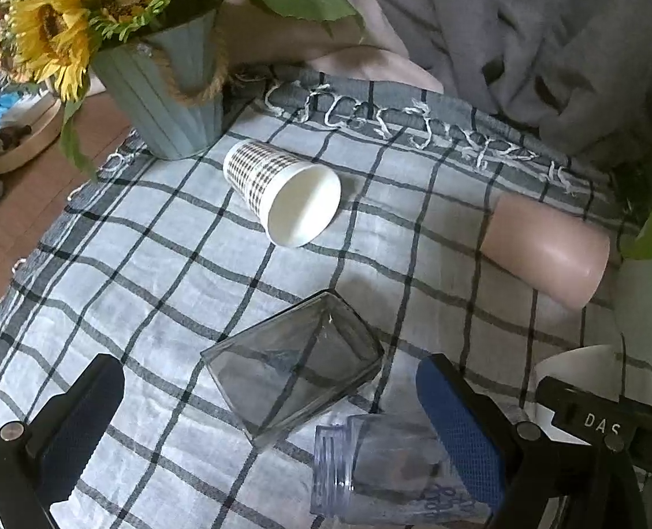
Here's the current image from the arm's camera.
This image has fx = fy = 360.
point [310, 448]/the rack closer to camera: rack not found
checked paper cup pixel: [282, 194]
